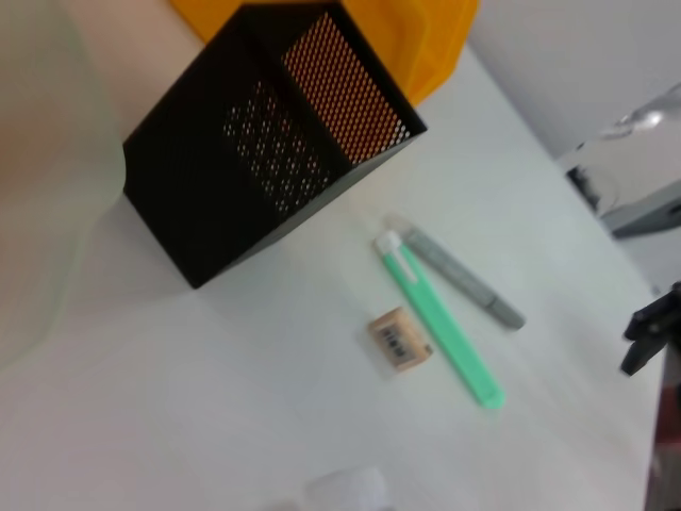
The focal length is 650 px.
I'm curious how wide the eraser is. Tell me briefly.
About 2.5 cm across.

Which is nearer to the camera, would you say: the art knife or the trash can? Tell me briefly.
The nearer one is the trash can.

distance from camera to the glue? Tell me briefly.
I'd estimate 44.5 cm.

